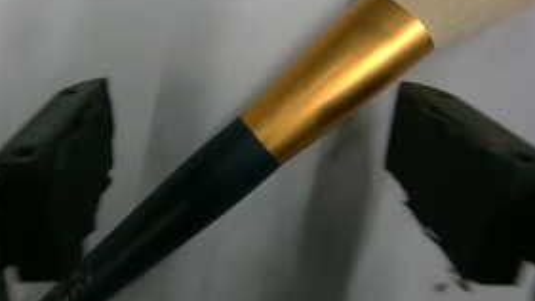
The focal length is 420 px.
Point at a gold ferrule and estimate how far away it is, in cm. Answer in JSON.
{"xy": [372, 46], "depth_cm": 9.6}
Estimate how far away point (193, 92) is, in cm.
11.8
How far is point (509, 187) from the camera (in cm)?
6.2
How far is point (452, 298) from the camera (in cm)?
11.1
